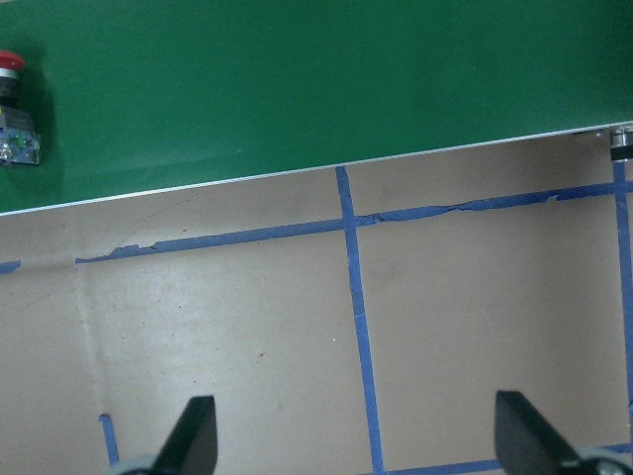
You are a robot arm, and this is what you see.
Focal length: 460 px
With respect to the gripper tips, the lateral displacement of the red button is 23.2 centimeters to the left.
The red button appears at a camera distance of 32.5 centimeters.
